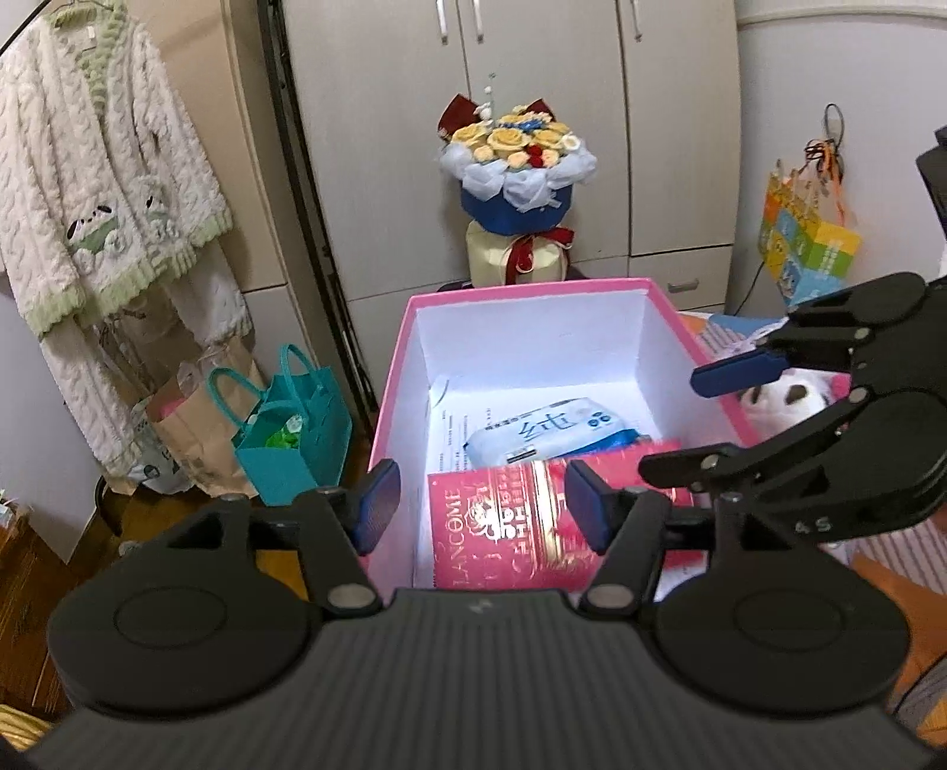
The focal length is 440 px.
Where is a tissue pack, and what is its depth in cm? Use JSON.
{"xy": [551, 436], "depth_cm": 31.6}
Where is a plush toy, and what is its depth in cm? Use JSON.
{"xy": [782, 400], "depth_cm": 28.1}
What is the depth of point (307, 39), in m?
0.676
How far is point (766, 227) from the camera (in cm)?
82.5
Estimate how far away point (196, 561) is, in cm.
6.0
